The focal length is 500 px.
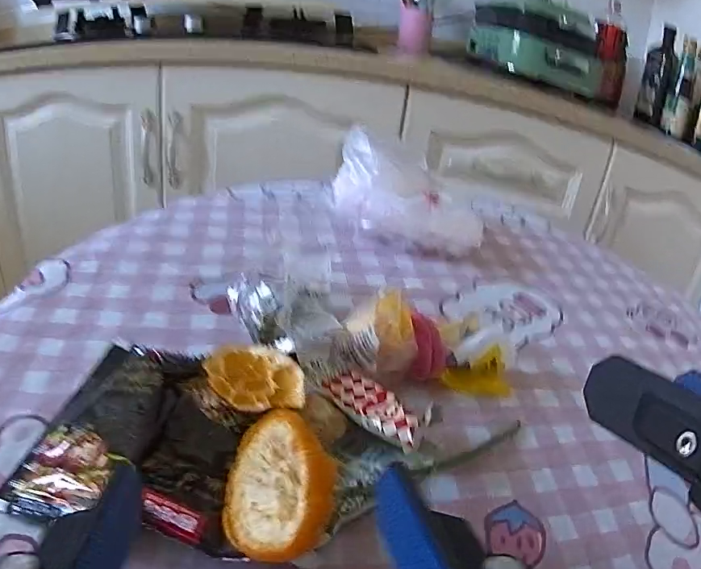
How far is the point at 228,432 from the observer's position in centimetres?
16.8

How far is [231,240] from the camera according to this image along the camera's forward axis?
1.021 ft

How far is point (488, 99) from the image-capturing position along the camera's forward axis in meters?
0.781

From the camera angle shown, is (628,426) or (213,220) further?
(213,220)

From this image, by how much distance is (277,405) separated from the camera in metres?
0.172

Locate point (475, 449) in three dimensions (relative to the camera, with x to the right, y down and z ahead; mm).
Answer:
(54, 67, 196)

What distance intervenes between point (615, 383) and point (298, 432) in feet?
0.282

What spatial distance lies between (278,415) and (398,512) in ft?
0.164

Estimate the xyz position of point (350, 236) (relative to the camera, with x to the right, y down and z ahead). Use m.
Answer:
(0.000, -0.033, 0.340)

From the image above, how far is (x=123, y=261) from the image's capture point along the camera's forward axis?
0.270 metres

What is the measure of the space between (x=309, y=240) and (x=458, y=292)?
0.102 m

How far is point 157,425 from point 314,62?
71.2 cm

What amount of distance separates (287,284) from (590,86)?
91.3cm

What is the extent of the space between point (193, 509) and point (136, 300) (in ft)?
0.452

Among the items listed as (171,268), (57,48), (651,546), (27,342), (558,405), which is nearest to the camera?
(651,546)

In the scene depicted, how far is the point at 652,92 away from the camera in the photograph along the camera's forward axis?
0.964 m

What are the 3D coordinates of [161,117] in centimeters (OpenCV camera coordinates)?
(-30.9, -29.5, 77.7)

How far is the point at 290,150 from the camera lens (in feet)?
2.699

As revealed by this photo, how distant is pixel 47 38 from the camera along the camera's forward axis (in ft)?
3.140

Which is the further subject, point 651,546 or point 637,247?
point 637,247

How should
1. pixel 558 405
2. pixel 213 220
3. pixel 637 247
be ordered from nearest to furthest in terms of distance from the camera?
pixel 558 405
pixel 213 220
pixel 637 247

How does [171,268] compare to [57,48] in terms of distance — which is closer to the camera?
[171,268]

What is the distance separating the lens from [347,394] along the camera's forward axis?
193mm
